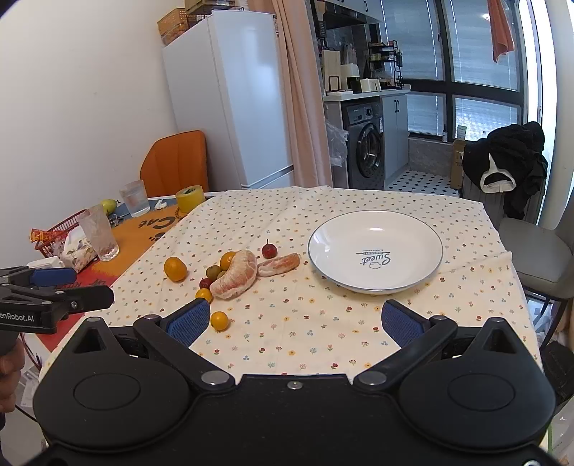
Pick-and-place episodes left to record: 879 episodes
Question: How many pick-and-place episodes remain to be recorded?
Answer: There are 879 episodes left to record.

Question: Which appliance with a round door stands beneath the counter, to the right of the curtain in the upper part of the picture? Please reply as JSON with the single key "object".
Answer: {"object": "washing machine"}

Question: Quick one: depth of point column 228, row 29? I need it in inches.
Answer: Approximately 34.6 inches.

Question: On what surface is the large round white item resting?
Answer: It is resting on a table covered with a cream cloth patterned with small spots.

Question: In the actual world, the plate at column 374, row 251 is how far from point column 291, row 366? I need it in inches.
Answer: ~9.3 inches

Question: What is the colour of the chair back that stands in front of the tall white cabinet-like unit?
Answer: The chair back is orange.

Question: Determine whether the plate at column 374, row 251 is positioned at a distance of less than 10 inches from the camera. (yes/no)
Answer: no

